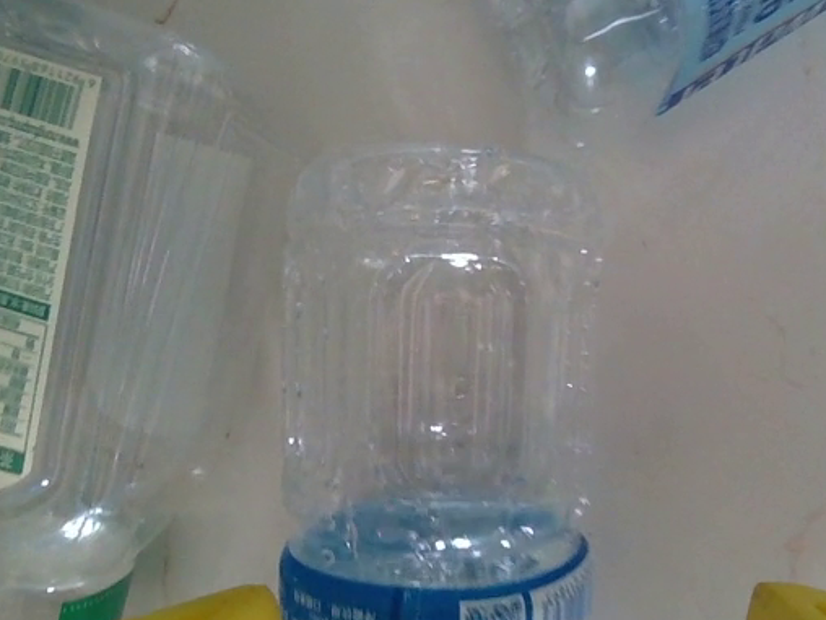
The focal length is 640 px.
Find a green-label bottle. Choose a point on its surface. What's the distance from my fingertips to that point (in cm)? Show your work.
Where the fingertips would meet: at (512, 618), depth ~ 9.4 cm
Green-label bottle: at (62, 316), depth ~ 10.9 cm
Ahead = object depth - fingertip depth = 10.9 - 9.4 = 1.5 cm
Right of the fingertips ~ -7.7 cm
Down from the fingertips ~ -4.6 cm
Straight-line distance = sqrt(ahead**2 + right**2 + down**2) = sqrt(1.5**2 + (-7.7)**2 + (-4.6)**2) = 9.1 cm
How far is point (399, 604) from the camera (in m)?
0.10
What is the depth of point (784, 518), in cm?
16.1
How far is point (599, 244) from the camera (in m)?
0.16
